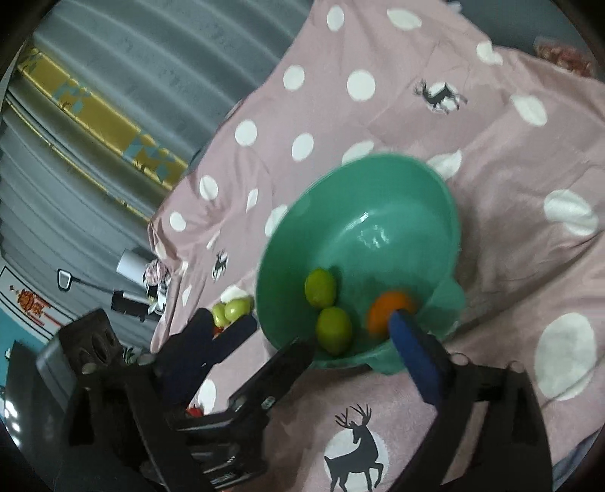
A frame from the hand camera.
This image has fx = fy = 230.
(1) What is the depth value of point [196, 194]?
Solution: I'd estimate 634 millimeters.
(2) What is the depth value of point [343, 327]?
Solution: I'd estimate 198 millimeters.
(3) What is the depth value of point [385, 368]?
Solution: I'd estimate 111 millimeters.
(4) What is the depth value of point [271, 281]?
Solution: I'd estimate 247 millimeters.
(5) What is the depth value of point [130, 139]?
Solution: I'd estimate 794 millimeters.
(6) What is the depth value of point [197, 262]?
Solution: I'd estimate 669 millimeters.
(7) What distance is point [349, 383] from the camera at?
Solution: Approximately 175 millimeters.
